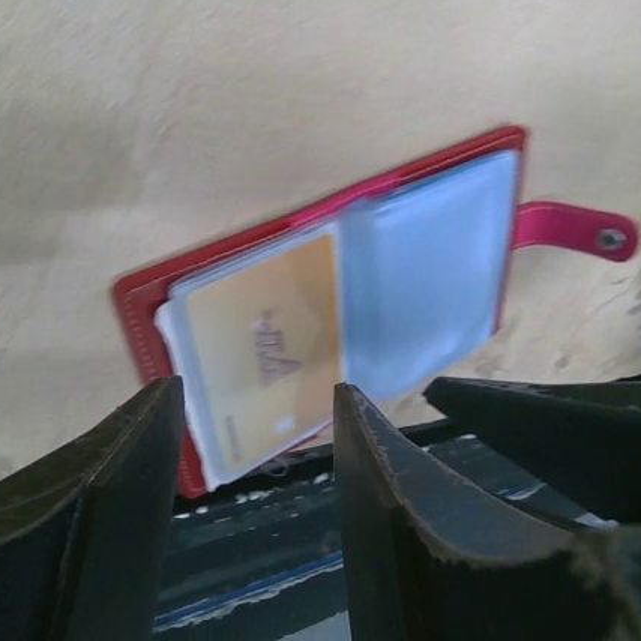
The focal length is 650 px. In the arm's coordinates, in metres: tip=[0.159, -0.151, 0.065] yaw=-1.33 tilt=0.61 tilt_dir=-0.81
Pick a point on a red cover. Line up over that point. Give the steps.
Red cover: at (553, 224)
Going straight down, the gripper lands at: (163, 282)
Gap right in the picture ≈ 0.171 m
Gap up in the picture ≈ -0.020 m, after correcting for the viewing angle (in raw pixels, the point is above the landing spot)
Picture right, in the arm's axes = (cos(yaw), sin(yaw)) = (cos(-1.33), sin(-1.33)) = (0.238, -0.971)
Picture up, in the arm's axes = (-sin(yaw), cos(yaw)) = (0.971, 0.238)
Move = gap right × picture right + gap up × picture up = 0.171 × (0.238, -0.971) + (-0.020) × (0.971, 0.238) = (0.021, -0.171) m
New position = tip + move = (0.159, -0.151) + (0.021, -0.171) = (0.180, -0.322) m
Distance to move = √(0.021² + (-0.171)²) = 0.172 m
Lined up before moving (within 0.02 m)? 0.172 ≥ 0.02, so no
